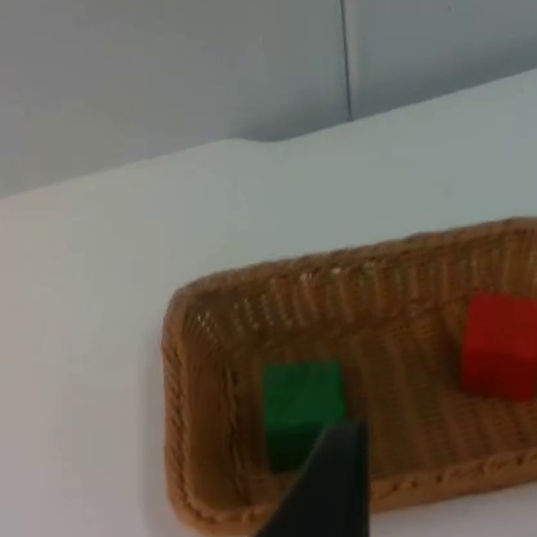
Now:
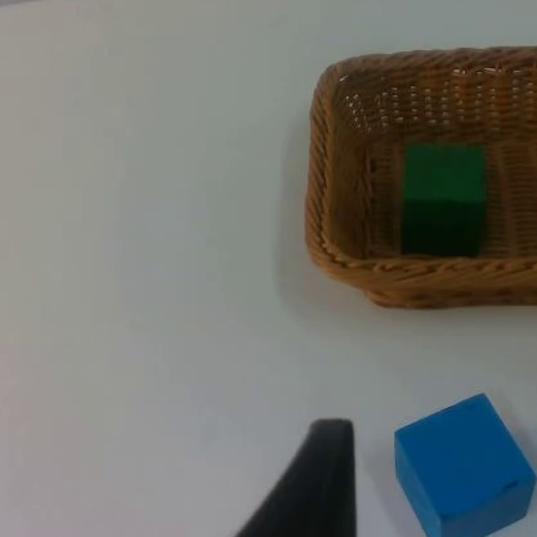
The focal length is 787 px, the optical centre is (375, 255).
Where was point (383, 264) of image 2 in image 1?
[251, 512]
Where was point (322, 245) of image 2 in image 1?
[186, 500]
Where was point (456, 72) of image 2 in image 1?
[304, 277]
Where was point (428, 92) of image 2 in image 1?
[279, 298]
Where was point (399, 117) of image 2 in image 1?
[255, 324]
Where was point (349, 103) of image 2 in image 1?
[201, 323]
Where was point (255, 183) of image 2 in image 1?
[114, 415]
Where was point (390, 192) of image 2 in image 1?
[255, 406]
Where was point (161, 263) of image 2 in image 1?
[19, 527]
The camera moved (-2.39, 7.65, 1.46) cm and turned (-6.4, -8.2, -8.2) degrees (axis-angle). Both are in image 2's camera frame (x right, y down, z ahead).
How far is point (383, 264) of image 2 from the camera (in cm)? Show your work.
In image 1: (251, 512)
Lens distortion: small
With the camera's turn undone = (251, 512) rotated by (6.4, 8.2, 8.2) degrees = (339, 404)
Parallax in y = 404 − 264 = 140 px
Pixels from centre = 404 − 255 = 149 px
Depth = (focal length × move down − pixels from centre × move ahead) ÷ parallax = (787 × 7.65 − 149 × 1.46) ÷ 140 = (6020.55 − 217.54) ÷ 140 = 5803.01 ÷ 140 = 41.5 cm
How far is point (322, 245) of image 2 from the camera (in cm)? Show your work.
In image 1: (186, 500)
Lens distortion: small
With the camera's turn undone = (186, 500) rotated by (6.4, 8.2, 8.2) degrees = (280, 382)
Parallax in y = 382 − 245 = 137 px
Pixels from centre = 382 − 255 = 127 px
Depth = (focal length × move down − pixels from centre × move ahead) ÷ parallax = (787 × 7.65 − 127 × 1.46) ÷ 137 = (6020.55 − 185.42) ÷ 137 = 5835.13 ÷ 137 = 42.6 cm
